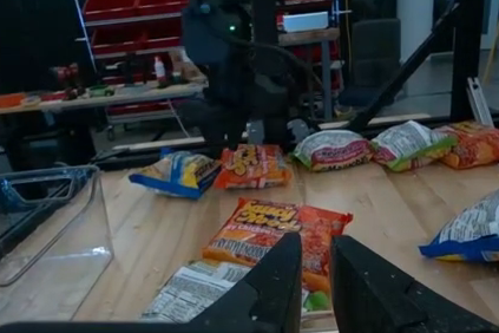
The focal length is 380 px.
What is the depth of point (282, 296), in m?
0.068
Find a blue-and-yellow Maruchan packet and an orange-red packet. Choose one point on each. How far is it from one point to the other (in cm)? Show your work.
Blue-and-yellow Maruchan packet: at (181, 176), depth ≈ 59.3 cm
Orange-red packet: at (254, 164), depth ≈ 60.7 cm
Difference in the image plane ≈ 11.4 cm
Depth difference = 60.7 - 59.3 = 1.4 cm
Total distance = √(difference in the image plane² + depth difference²) = √(11.4² + 1.4²) = 11.5 cm
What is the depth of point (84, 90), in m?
3.282
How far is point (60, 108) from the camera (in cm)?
298.2
